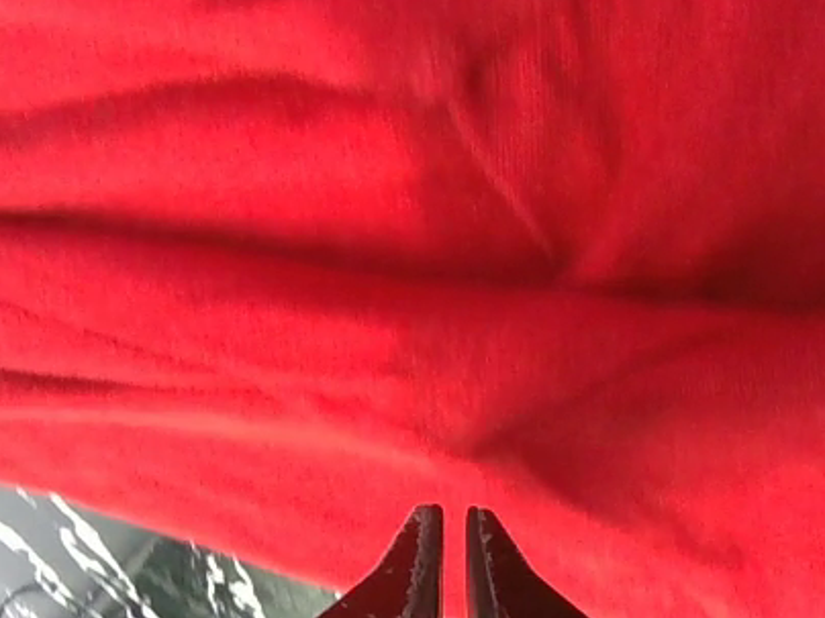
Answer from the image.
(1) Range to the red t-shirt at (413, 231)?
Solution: 13.2 centimeters.
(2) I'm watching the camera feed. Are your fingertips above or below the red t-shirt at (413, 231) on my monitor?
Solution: Below.
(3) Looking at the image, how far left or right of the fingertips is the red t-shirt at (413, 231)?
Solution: Left: 0.6 centimeters.
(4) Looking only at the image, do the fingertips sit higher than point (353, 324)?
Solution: No.
